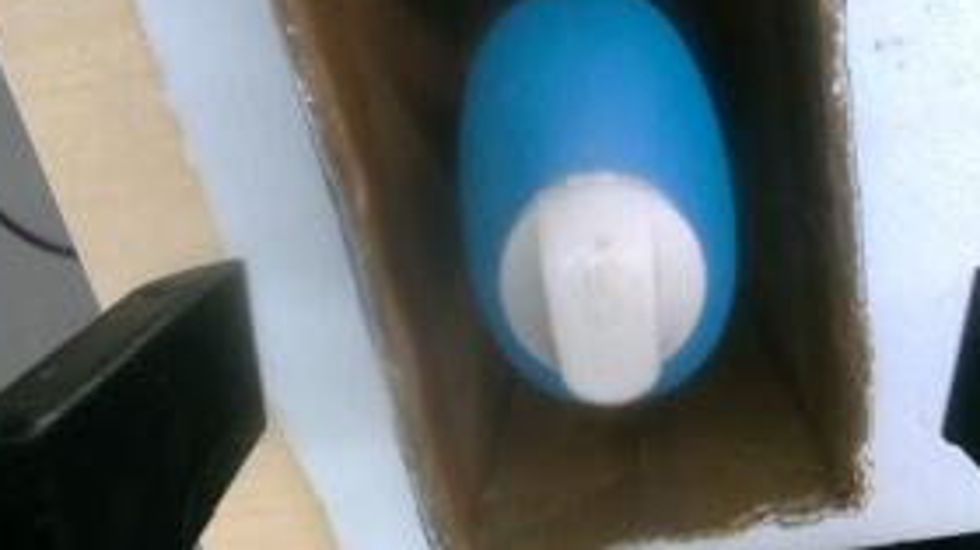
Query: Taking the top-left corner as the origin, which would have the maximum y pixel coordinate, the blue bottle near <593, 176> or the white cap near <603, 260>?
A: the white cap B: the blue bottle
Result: A
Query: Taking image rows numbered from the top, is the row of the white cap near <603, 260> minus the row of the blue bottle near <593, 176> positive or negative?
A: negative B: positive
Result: B
